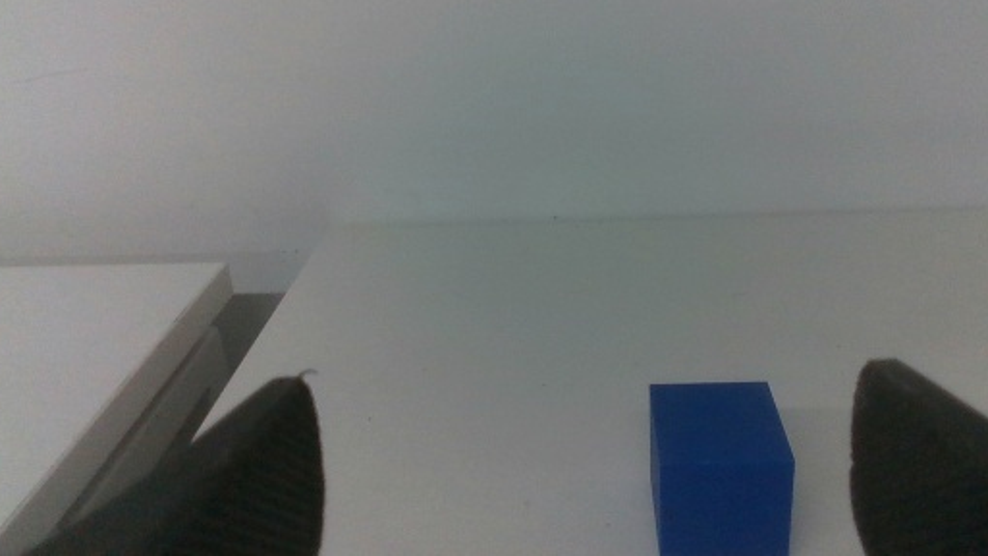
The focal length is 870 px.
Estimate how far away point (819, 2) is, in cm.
57.5
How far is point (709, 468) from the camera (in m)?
0.316
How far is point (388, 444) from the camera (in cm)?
42.2
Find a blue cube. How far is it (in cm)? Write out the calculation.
Pixel: (722, 456)
Endpoints: (653, 469), (794, 469)
Span in the image = 794 - 653 = 141 px
Actual span ≈ 5.0 cm
Distance from the camera = focal length × actual span / span in the image = 870 × 5.0 / 141 = 30.9 cm
